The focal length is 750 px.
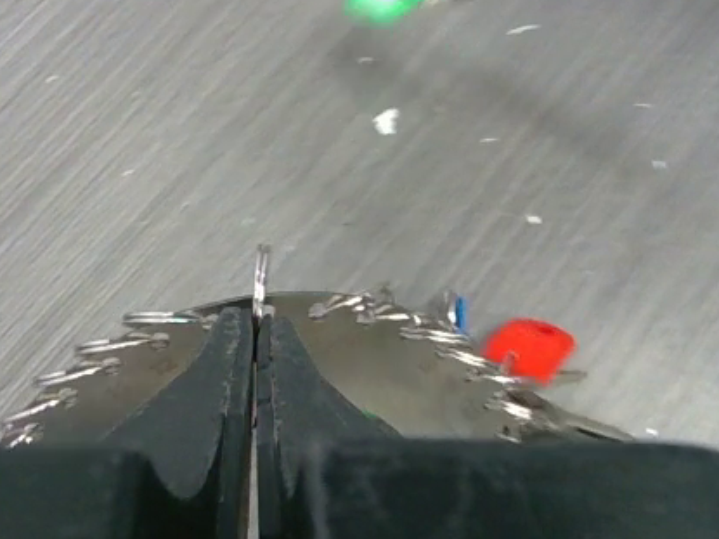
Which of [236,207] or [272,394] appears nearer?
[272,394]

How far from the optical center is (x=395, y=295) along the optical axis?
0.851 feet

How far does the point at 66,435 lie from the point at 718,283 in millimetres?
214

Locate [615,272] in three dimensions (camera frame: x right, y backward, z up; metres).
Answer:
(0.085, -0.264, -0.001)

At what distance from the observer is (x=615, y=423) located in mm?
250

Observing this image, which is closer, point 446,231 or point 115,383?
point 115,383

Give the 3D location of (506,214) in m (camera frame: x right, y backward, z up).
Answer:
(0.050, -0.269, 0.020)

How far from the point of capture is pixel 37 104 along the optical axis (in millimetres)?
274

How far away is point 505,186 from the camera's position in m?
0.27

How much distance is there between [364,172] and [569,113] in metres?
0.08

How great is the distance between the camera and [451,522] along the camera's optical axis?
33 mm

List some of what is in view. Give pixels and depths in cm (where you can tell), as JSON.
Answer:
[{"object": "red tag", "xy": [529, 345], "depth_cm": 25.1}, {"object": "blue tag", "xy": [459, 312]}]

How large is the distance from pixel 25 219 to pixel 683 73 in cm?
24.7

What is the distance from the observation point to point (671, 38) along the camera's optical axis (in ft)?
0.95

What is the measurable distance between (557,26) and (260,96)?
0.12 metres

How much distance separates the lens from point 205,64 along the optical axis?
0.28 meters

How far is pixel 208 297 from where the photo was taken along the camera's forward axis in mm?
256

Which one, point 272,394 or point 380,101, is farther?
point 380,101
